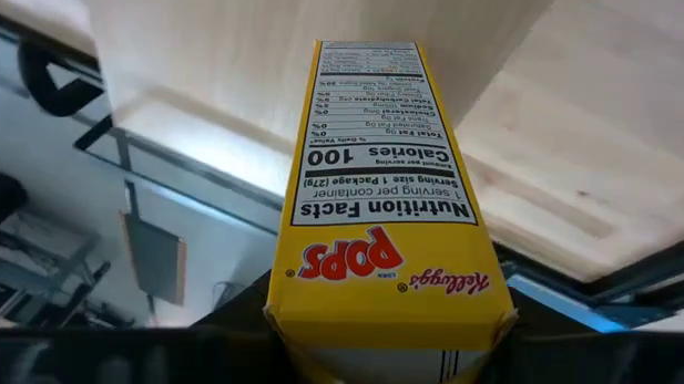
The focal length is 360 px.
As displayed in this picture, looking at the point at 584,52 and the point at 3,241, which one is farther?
the point at 3,241

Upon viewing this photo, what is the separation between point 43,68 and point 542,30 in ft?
1.674

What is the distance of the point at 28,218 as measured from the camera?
10.363ft

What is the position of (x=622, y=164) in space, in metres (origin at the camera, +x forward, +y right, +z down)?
(0.322, 0.253, -0.025)

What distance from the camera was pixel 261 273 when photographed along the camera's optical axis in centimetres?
266.5

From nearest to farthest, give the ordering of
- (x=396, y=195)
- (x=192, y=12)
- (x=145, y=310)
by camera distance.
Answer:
(x=396, y=195) < (x=192, y=12) < (x=145, y=310)

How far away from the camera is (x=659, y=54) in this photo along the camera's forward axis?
25.5cm

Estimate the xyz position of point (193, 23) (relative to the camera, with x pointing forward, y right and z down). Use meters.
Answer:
(0.168, -0.070, -0.079)

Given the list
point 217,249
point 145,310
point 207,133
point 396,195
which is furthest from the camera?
point 145,310

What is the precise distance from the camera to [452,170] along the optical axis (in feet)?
0.275

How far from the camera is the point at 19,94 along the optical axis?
1.943 m

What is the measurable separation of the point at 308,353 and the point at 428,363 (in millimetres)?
21

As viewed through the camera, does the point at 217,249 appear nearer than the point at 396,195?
No

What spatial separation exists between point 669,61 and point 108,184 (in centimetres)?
276.7

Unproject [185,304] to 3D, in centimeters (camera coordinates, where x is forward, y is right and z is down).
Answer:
(366.5, -161.0, 116.6)

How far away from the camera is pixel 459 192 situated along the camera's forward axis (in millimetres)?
79

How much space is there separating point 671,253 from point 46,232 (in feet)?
13.954

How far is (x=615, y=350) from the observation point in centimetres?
3.9

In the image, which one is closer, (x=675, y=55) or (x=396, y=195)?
(x=396, y=195)

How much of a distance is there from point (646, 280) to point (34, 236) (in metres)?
4.298

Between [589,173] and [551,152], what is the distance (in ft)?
0.142

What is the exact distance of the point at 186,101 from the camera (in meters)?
0.205

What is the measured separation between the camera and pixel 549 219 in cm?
39.2
